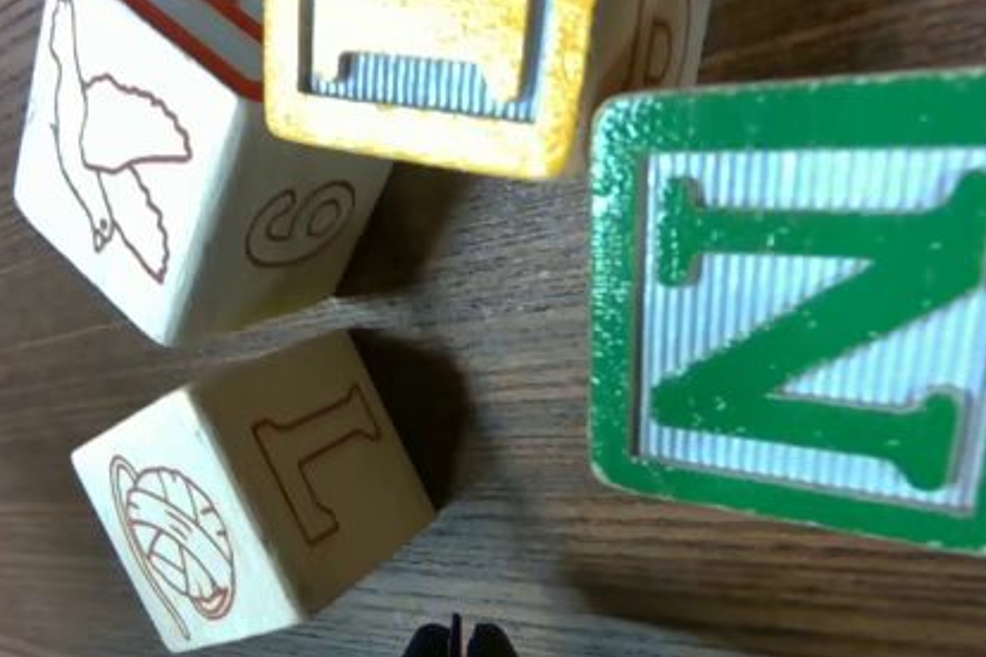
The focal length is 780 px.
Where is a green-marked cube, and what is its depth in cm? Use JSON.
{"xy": [846, 248], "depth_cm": 4.8}
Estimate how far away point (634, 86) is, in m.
0.062
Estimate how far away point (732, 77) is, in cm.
7.6
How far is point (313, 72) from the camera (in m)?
0.064
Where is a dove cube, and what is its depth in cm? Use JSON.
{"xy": [201, 213], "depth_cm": 7.6}
